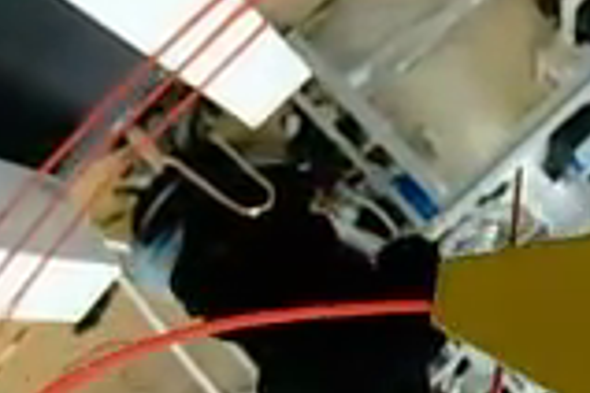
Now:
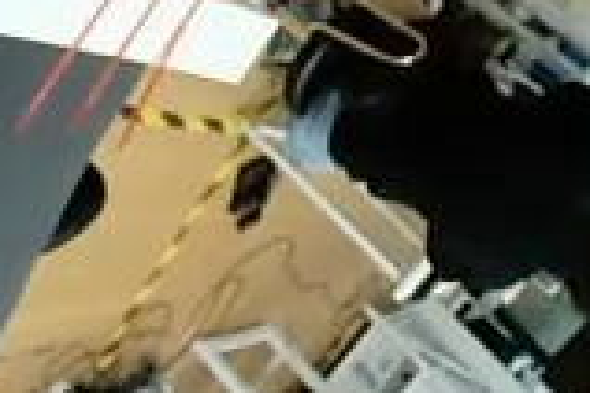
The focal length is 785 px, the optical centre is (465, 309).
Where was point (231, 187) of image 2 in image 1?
hidden
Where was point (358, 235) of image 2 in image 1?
[189, 361]
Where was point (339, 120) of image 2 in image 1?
[181, 261]
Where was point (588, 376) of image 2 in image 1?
out of view
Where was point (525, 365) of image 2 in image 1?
out of view
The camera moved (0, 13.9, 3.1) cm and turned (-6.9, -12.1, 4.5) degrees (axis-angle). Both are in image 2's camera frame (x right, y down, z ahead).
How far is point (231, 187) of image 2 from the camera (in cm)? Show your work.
Same point in image 1: hidden, so can't triangulate
Depth: about 251.8 cm
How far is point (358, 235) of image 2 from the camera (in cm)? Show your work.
Same point in image 1: (189, 361)
Lens distortion: too large to triangulate
Depth: about 209.7 cm
